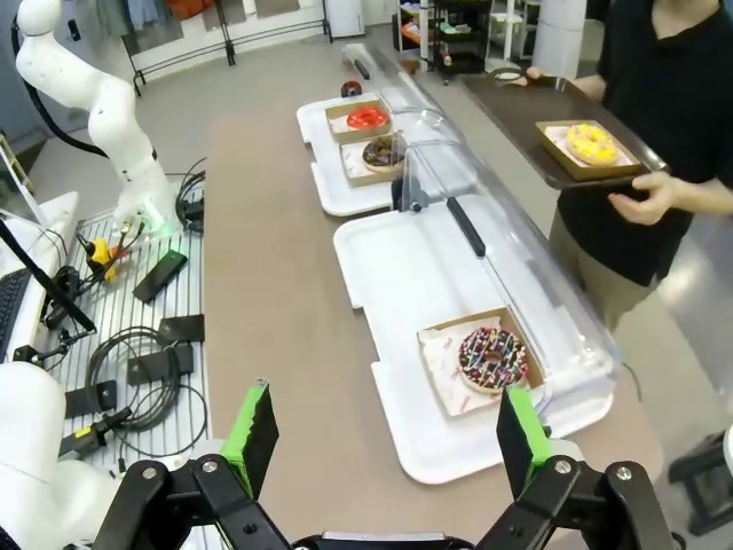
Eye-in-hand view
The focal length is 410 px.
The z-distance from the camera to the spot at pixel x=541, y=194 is 207.1 centimeters.
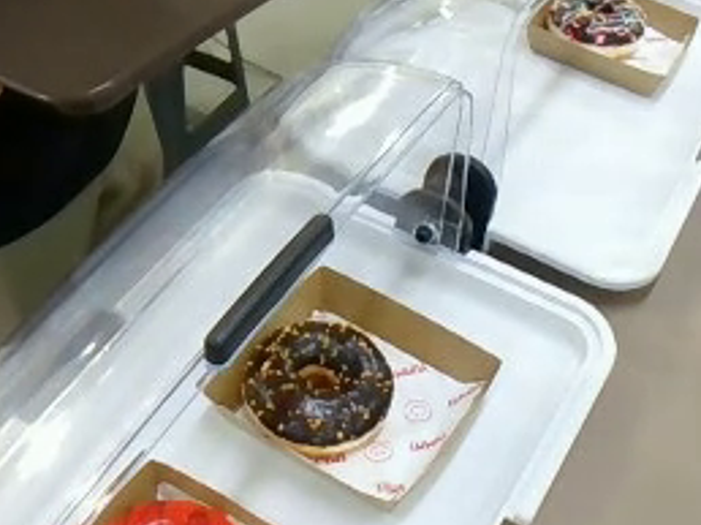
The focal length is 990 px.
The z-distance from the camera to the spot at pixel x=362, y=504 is 56.7 centimeters.
